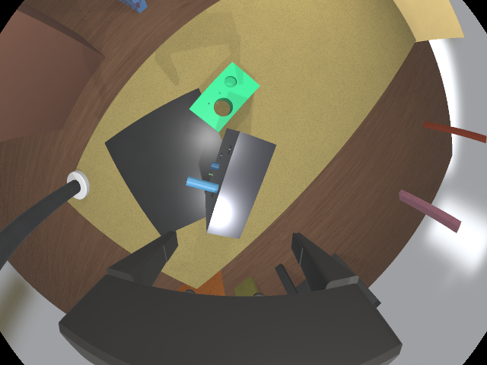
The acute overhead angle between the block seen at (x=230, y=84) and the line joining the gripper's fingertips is 49 deg.
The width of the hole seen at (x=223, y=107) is 4 centimeters.
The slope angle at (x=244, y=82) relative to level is 0 deg.
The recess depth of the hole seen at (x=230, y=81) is 1 centimeter.
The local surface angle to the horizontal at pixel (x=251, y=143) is 0 deg.
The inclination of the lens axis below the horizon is 68 deg.
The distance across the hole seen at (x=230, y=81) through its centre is 3 centimeters.
